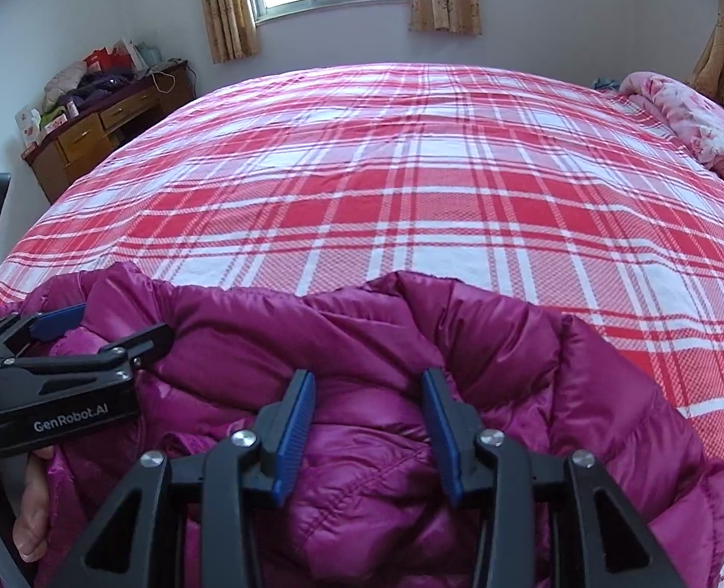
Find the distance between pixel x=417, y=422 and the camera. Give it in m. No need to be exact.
About 0.10 m from the camera.

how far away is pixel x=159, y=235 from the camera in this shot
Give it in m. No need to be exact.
It's roughly 0.23 m from the lens.

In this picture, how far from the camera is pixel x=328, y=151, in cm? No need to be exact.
Around 29 cm.

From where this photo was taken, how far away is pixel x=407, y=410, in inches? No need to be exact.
That's 4 in.

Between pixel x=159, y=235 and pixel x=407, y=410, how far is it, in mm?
Roughly 245 mm.

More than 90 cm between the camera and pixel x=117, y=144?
Yes

